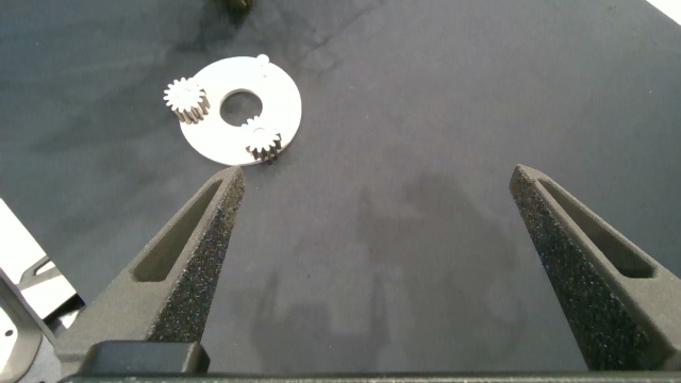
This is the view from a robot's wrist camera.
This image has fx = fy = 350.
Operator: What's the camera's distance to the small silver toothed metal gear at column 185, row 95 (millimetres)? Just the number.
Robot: 378
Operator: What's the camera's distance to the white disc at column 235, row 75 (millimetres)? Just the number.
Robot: 404
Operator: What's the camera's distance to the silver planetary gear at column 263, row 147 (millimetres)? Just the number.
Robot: 359
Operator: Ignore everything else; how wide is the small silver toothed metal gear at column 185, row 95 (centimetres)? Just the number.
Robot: 4.8
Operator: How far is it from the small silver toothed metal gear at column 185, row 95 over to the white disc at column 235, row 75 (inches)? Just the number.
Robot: 2.4
